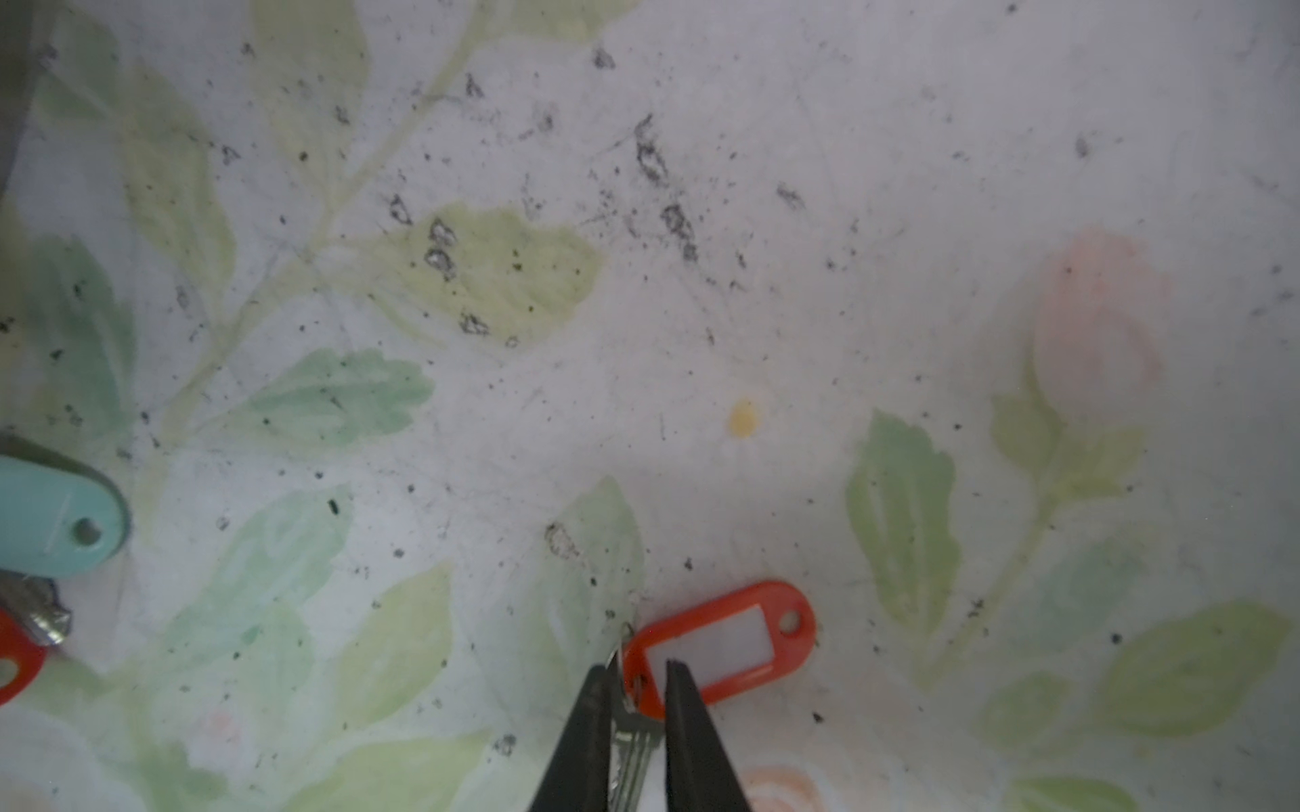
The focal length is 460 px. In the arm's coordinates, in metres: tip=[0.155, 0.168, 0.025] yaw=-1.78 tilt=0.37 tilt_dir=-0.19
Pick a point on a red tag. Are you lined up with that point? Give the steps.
Red tag: pixel (732, 647)
Spot straight below the gripper: (632, 643)
Error right in the picture ≈ 0.025 m
Error up in the picture ≈ -0.002 m
Picture right, in the arm's axes = (cos(yaw), sin(yaw)) = (cos(-1.78), sin(-1.78)) = (-0.208, -0.978)
Picture up, in the arm's axes = (-sin(yaw), cos(yaw)) = (0.978, -0.208)
Move = error right * picture right + error up * picture up = 0.025 * (-0.208, -0.978) + (-0.002) * (0.978, -0.208) = (-0.007, -0.024) m
New position = tip + move = (0.155, 0.168) + (-0.007, -0.024) = (0.148, 0.144) m
Length of the move = sqrt((-0.007)^2 + (-0.024)^2) = 0.025 m
Lined up (within 0.02 m)? 0.025 >= 0.02, so no
